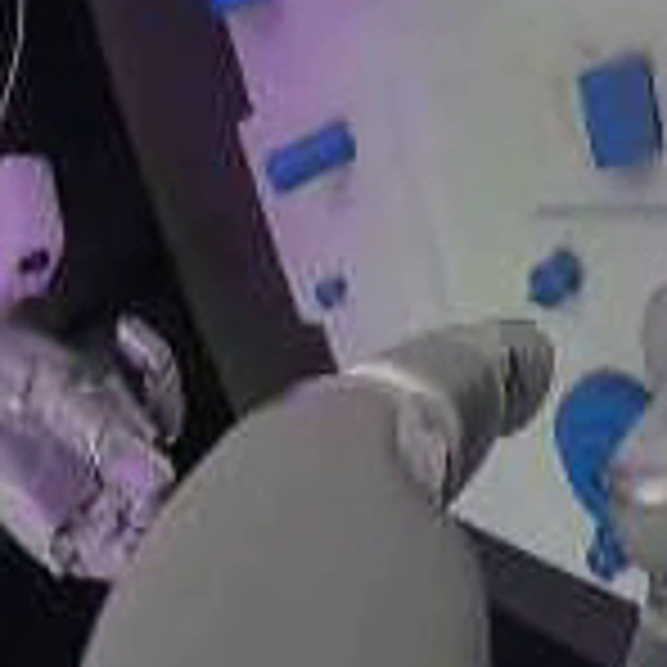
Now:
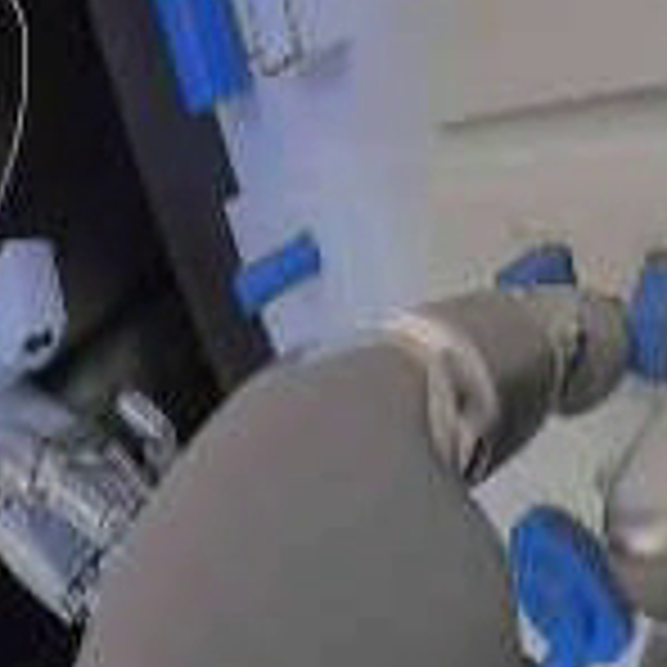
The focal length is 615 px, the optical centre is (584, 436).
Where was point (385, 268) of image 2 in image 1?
[425, 134]
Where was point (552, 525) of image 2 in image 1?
[608, 389]
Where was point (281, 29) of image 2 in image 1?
out of view
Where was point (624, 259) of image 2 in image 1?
out of view
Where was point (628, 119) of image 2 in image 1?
out of view
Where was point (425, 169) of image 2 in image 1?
[482, 17]
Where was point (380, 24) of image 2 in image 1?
out of view
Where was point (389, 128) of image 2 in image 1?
out of view
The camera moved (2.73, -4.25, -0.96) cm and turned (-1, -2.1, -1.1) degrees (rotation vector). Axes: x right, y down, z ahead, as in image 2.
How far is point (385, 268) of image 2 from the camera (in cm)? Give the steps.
Match in image 1: (425, 134)
Lens distortion: too large to triangulate
Estimated depth ≈ 22.9 cm
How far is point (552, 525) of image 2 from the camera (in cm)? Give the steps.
Match in image 1: (608, 389)
Lens distortion: too large to triangulate
Estimated depth ≈ 22.2 cm
